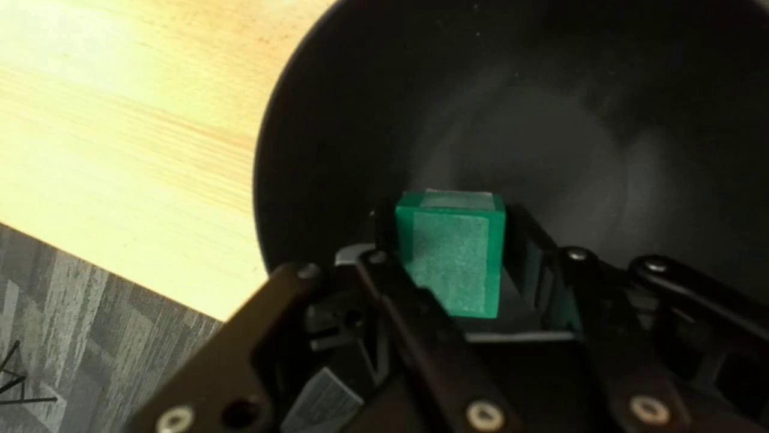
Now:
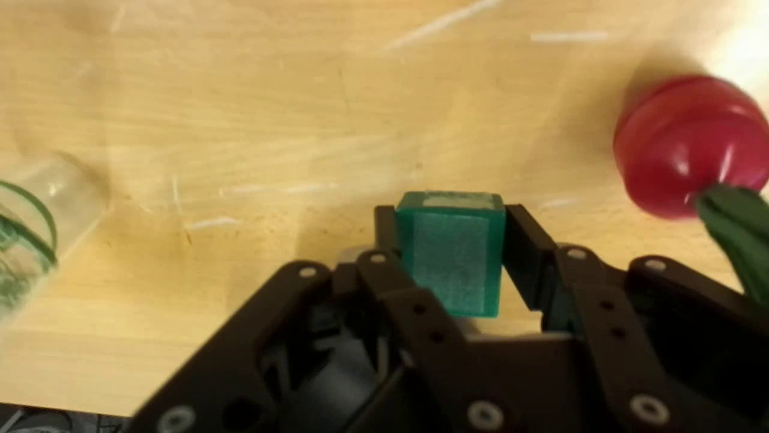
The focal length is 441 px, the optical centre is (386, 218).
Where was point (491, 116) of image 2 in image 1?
out of view
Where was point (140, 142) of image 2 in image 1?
out of view
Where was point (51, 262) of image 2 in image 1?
out of view
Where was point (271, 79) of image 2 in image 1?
out of view
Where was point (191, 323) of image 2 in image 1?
[215, 95]
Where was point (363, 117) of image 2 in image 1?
out of view
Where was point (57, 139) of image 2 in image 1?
out of view
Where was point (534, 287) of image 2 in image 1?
on the gripper
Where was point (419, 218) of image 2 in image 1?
moved
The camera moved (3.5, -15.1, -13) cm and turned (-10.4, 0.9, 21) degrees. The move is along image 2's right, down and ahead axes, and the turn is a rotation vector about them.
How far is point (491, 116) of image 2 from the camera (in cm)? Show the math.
Same point in image 1: out of view, so can't triangulate
Depth by eye ≈ 21.5 cm
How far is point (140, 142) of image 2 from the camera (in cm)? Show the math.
Same point in image 1: out of view, so can't triangulate
Depth by eye ≈ 26.0 cm
